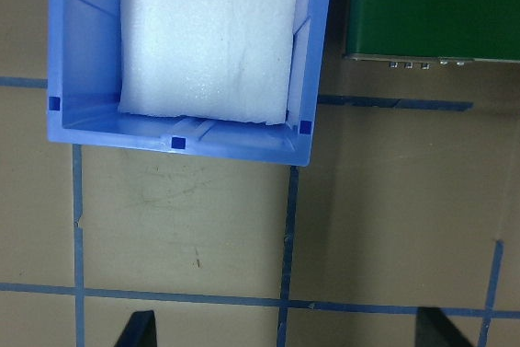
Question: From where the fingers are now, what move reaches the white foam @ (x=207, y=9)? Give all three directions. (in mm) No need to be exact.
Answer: 55 millimeters left, 178 millimeters up and 263 millimeters forward

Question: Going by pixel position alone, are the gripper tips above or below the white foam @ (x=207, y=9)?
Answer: below

